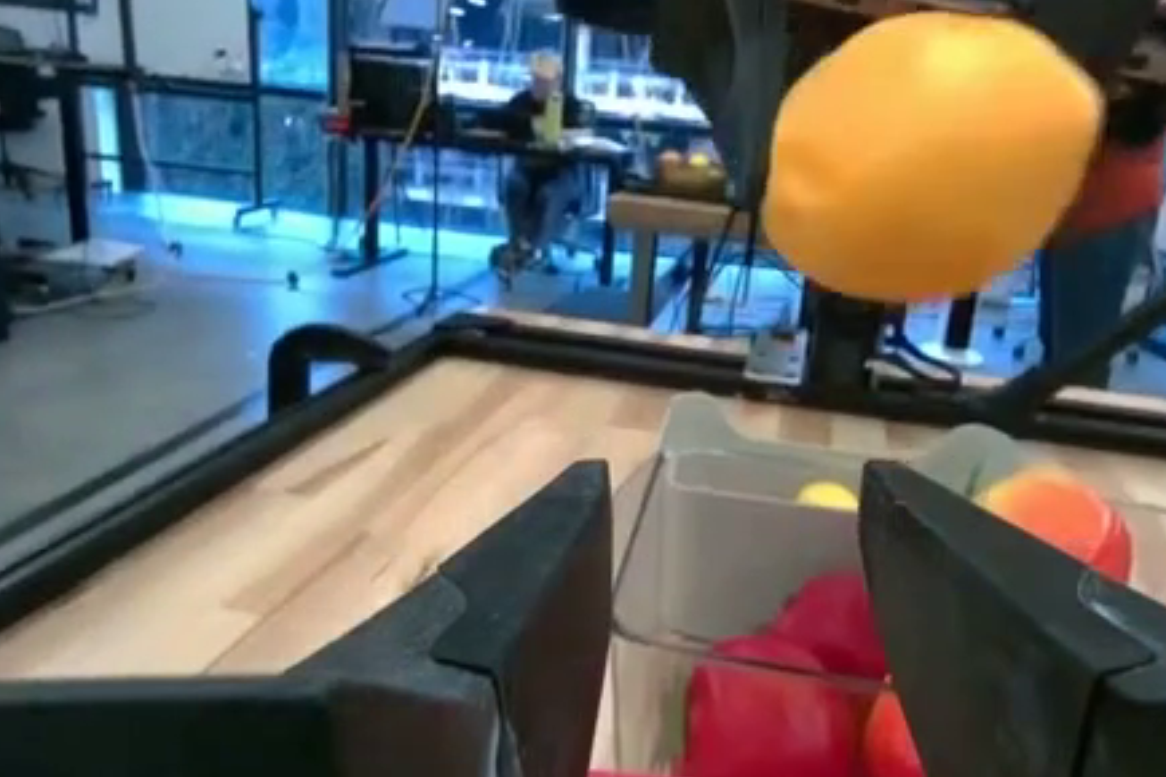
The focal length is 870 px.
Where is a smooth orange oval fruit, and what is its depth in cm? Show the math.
Location: (936, 127)
Edge pixels: (777, 135), (1082, 180)
Size in the image = sqrt((1082 - 777)^2 + (180 - 135)^2) = 308 px
Physical size: about 5.9 cm
Depth = focal length * physical size / size in the image = 870 * 5.9 / 308 = 16.7 cm
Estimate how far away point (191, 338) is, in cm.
343.9
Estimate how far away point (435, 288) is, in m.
4.214
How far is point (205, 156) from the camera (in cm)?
458.2
